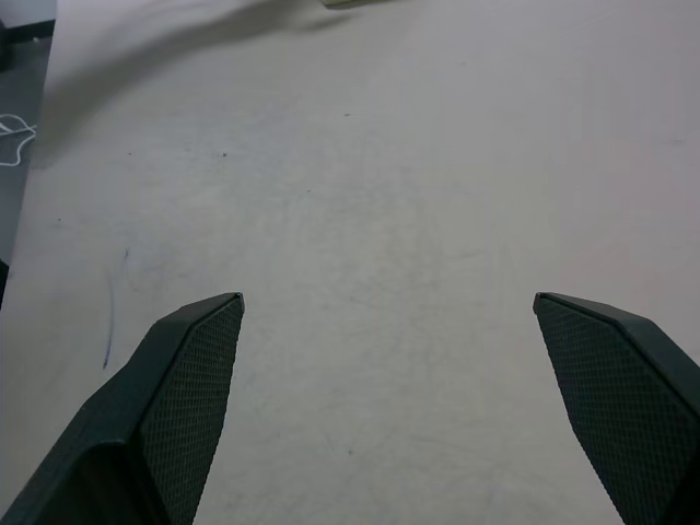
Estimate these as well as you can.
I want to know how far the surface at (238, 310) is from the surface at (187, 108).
11.4 inches
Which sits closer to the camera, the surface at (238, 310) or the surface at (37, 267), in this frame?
the surface at (238, 310)
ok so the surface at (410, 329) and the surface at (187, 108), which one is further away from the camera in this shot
the surface at (187, 108)
